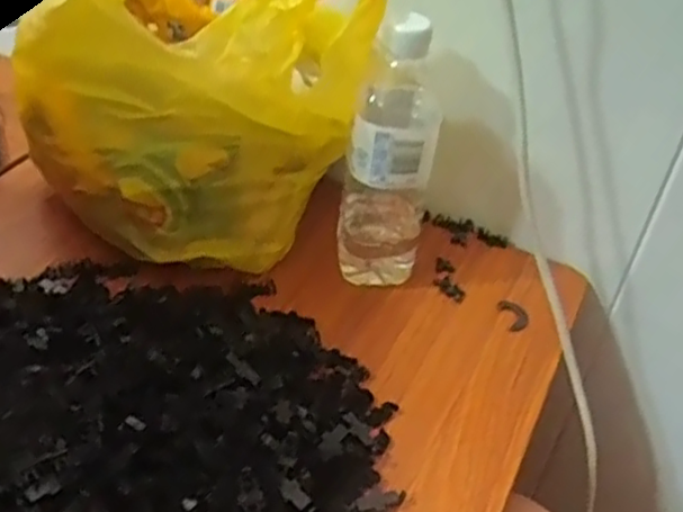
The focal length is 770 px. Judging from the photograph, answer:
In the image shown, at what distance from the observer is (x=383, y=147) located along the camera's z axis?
1.792 feet

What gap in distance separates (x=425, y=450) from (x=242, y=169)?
0.802 ft

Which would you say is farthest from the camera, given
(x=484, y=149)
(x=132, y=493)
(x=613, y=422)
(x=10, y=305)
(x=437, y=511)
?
(x=613, y=422)

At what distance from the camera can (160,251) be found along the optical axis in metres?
0.60

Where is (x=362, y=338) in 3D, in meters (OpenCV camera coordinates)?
(0.017, 0.066, 0.622)

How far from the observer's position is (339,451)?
0.48m

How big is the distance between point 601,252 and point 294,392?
13.13 inches

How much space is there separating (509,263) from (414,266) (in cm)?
8.9

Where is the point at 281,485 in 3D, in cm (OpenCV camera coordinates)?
(-3.4, 13.3, 44.4)

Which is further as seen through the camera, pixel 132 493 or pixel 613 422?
pixel 613 422

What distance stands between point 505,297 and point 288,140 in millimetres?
229

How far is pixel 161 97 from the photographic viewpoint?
20.38 inches

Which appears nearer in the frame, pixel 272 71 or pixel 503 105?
pixel 272 71

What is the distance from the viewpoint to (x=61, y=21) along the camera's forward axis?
497mm

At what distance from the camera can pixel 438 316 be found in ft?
2.07

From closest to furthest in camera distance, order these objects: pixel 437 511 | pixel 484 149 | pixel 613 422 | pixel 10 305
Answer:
pixel 437 511
pixel 10 305
pixel 484 149
pixel 613 422

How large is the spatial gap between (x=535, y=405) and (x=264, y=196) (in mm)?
257

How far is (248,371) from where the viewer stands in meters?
0.49

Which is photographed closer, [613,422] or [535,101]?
[535,101]

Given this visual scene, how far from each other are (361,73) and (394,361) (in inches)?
8.59

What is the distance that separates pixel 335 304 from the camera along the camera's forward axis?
640 millimetres

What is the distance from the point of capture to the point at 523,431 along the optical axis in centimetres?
53.9

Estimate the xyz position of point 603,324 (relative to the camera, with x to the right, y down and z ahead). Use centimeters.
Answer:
(23.9, 6.3, 70.2)
